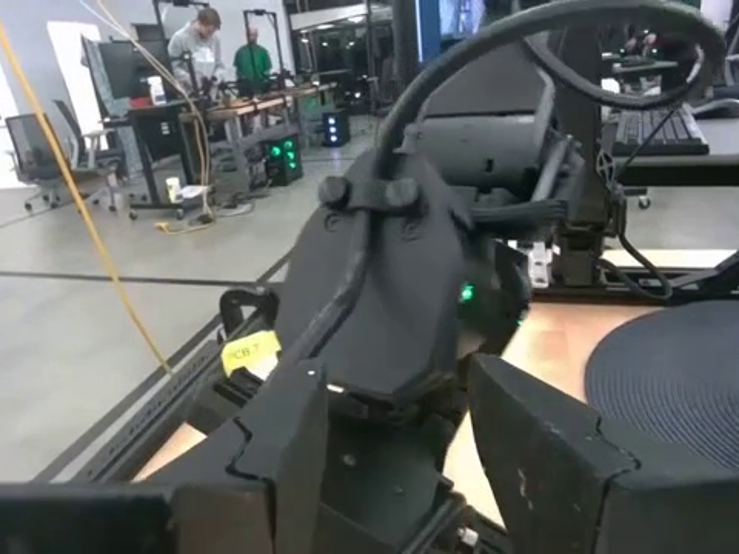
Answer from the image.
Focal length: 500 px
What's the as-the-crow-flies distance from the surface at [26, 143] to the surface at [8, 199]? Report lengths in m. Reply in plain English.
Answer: Measured point to point, the surface at [26, 143] and the surface at [8, 199] are 0.7 m apart.
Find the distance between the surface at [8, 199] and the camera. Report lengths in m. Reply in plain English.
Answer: The depth of the surface at [8, 199] is 5.3 m.
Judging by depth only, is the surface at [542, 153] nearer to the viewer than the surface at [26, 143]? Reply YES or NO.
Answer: YES
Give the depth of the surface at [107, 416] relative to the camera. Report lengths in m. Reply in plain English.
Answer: The camera is separated from the surface at [107, 416] by 1.8 m.
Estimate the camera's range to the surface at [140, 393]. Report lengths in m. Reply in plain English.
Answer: The estimated depth of the surface at [140, 393] from the camera is 1.9 m.
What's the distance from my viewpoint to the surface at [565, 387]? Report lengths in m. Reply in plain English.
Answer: The surface at [565, 387] appears at a camera distance of 0.5 m.
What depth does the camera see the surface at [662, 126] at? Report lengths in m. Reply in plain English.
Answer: The surface at [662, 126] sits 1.1 m from the camera.
